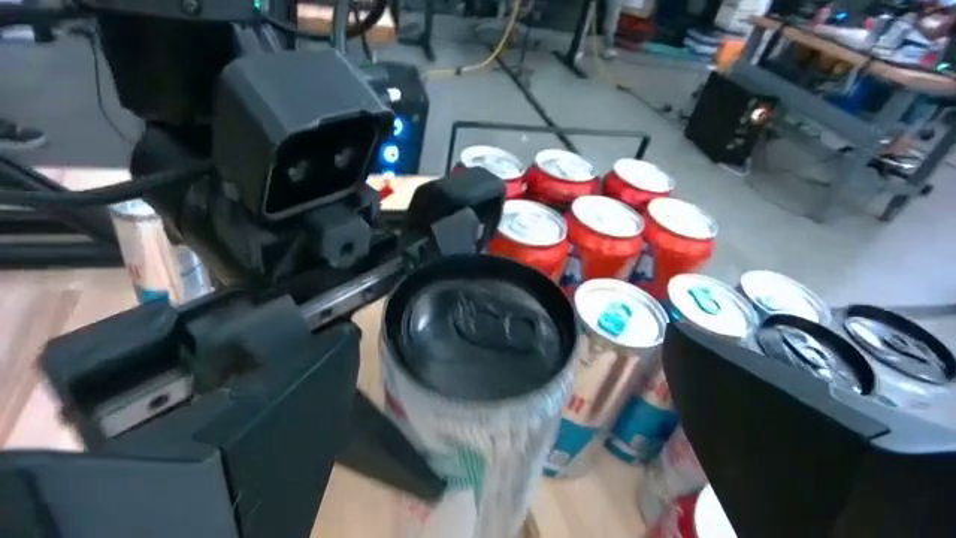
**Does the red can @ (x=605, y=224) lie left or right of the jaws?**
right

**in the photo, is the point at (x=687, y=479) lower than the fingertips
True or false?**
true

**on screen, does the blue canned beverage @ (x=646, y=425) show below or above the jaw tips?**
below

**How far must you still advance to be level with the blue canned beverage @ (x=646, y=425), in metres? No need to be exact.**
0.16 metres

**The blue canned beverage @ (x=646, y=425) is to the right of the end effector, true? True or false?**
true

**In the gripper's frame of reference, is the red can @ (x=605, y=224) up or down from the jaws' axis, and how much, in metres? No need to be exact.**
0.04 metres down

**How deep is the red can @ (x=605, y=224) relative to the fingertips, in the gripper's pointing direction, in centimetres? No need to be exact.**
25 centimetres

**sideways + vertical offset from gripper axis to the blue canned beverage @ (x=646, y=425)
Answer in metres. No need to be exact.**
0.10 metres right, then 0.15 metres down

